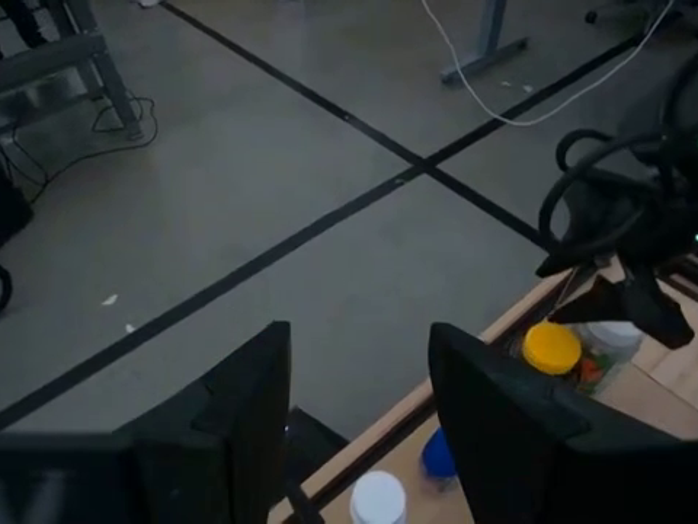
> If the blue cap seen at (435, 453) started tipping sideways toward the yellow cap seen at (551, 342), which side of the blue cap seen at (435, 453), left or right as the camera sees it, would need a brace?
Right
> Suppose the blue cap seen at (435, 453) and the yellow cap seen at (551, 342) swapped spots. In the image, which side of the blue cap seen at (435, 453) would the yellow cap seen at (551, 342) then be on: right or left?
Left
